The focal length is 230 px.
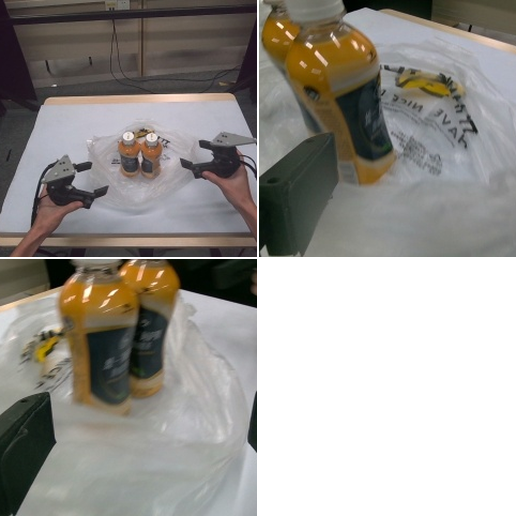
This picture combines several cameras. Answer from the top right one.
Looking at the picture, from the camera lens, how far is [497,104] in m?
0.279

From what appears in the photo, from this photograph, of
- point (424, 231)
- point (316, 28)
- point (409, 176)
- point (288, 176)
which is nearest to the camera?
point (288, 176)

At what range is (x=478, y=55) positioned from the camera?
0.377 meters

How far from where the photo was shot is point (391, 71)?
35.2cm

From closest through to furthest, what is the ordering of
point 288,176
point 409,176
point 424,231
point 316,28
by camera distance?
1. point 288,176
2. point 316,28
3. point 424,231
4. point 409,176

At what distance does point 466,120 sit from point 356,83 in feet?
0.515

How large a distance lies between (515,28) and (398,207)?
4.952 ft

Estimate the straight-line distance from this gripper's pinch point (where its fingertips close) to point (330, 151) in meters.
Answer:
0.047

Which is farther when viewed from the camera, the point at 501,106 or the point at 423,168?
the point at 501,106

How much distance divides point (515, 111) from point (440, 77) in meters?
0.109

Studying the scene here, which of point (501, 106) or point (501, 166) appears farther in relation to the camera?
point (501, 106)

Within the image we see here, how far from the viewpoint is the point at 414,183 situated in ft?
0.723

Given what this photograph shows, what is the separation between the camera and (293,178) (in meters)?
0.071

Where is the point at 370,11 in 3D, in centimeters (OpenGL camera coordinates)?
(-4.3, 29.9, -59.9)

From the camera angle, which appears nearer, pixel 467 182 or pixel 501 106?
pixel 467 182

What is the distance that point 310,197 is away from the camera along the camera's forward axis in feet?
0.265

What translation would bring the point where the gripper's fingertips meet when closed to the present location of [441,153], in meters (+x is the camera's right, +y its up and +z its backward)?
(0.034, -0.019, -0.124)

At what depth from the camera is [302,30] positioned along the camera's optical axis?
14.3 centimetres

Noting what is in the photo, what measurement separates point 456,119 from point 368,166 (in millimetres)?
121

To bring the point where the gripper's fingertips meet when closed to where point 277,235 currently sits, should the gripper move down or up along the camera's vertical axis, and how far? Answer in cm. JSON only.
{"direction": "down", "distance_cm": 2.4}

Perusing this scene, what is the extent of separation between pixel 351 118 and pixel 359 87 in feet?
0.076

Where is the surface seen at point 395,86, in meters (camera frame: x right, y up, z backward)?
(0.012, 0.058, -0.320)

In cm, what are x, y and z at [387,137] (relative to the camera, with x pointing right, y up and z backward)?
(0.1, -0.8, -20.5)

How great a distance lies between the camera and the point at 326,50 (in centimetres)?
13.9

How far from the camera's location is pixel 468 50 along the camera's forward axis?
391 millimetres

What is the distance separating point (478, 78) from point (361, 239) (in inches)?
10.19

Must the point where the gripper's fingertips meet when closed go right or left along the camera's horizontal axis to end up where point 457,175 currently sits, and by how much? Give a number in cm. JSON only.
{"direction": "right", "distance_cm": 4.6}
